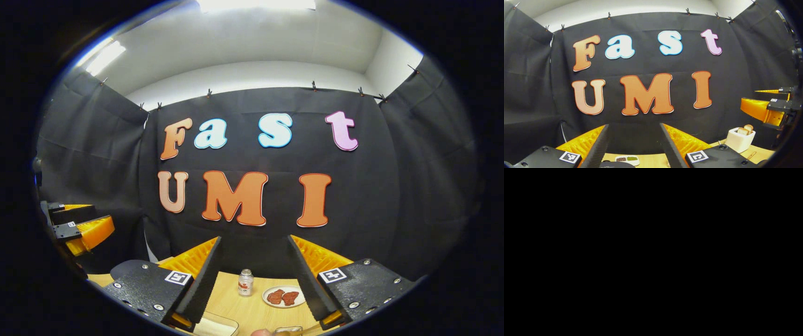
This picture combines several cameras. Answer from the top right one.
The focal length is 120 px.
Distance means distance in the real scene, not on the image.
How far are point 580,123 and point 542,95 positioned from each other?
0.45m

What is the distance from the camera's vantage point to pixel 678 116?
73.6 centimetres

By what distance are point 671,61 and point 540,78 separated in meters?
1.12

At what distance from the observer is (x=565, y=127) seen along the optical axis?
807mm

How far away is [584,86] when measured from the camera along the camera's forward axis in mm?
808

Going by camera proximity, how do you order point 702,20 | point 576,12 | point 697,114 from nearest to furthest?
point 697,114
point 702,20
point 576,12

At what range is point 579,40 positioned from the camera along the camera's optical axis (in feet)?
2.82

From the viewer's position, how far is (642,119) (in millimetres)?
760

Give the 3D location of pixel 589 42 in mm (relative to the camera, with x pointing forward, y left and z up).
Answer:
(853, 568, 437)

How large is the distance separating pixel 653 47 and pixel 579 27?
33.81 inches

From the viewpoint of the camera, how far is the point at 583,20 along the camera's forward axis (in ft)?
3.55

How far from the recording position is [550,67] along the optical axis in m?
0.80

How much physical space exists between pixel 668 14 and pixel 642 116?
3.309 ft

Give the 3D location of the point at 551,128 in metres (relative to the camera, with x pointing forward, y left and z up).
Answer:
(0.629, 0.856, -0.474)

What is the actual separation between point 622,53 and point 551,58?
809 mm

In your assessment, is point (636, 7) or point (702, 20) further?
point (636, 7)

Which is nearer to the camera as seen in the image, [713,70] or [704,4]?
[713,70]

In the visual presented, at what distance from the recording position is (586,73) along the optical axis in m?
0.82

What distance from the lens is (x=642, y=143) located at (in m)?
0.75

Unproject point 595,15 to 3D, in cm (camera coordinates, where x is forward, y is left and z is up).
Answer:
(113.0, 71.9, 103.7)

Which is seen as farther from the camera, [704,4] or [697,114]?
[704,4]

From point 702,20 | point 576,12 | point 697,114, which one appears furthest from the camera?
point 576,12

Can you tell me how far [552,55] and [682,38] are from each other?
4.188ft
